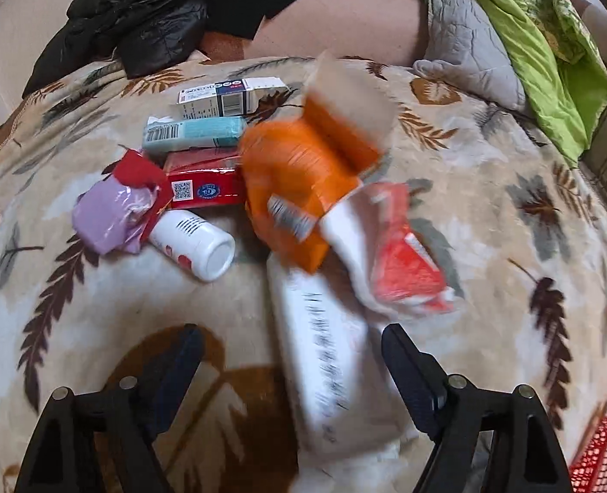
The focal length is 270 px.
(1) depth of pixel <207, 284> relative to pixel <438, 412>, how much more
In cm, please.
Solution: Approximately 8.5 cm.
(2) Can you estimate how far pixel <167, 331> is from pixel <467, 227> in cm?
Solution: ~23.0 cm
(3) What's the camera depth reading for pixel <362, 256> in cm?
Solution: Pixel <362, 256> sits about 11.4 cm away.
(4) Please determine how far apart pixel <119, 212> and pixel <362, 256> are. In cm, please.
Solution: I'd say 12.8 cm.
